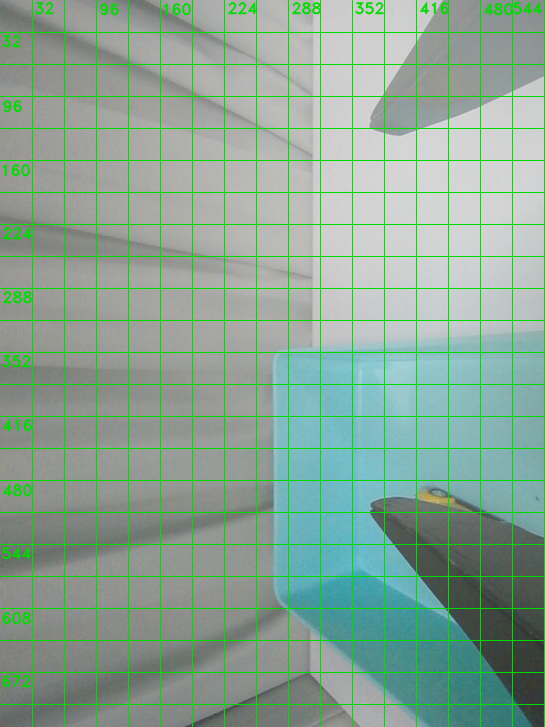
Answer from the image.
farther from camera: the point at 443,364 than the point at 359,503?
No.
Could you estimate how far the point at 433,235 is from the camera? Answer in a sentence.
Seen from the camera, the point at 433,235 lies at a depth of 40.7 cm.
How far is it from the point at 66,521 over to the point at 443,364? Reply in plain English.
Straight-line distance, the point at 66,521 to the point at 443,364: 36.1 cm.
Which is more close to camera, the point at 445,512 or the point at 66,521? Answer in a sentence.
The point at 445,512 and the point at 66,521 differ in depth, and the closer of them is the point at 445,512.
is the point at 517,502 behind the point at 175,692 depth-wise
No.
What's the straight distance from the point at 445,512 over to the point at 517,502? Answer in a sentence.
A string stretched from the point at 445,512 to the point at 517,502 would measure 28.9 cm.
